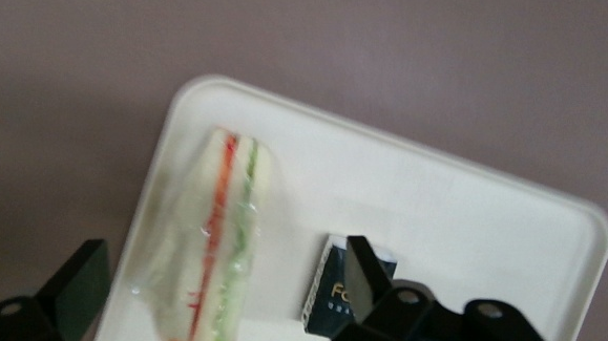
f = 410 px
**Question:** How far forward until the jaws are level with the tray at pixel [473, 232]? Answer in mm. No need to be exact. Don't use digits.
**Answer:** One hundred sixty-three millimetres

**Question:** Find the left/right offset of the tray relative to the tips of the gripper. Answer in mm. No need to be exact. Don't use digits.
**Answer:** One hundred seventy-three millimetres right

